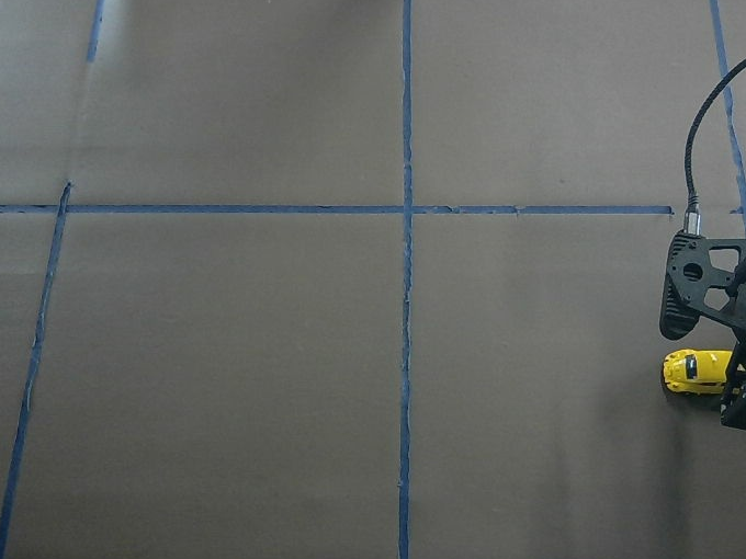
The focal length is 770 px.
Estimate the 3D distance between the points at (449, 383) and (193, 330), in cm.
28.8
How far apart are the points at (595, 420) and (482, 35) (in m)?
0.51
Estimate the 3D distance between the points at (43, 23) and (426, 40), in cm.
49.2
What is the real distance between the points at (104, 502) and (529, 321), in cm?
48.3
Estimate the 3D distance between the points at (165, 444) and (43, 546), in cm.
14.9
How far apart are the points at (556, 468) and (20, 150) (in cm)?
73.0
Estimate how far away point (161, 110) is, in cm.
94.2
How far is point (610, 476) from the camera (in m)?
0.79
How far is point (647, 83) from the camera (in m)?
0.97
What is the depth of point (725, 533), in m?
0.77
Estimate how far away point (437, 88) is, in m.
0.96
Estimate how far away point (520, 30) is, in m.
0.99
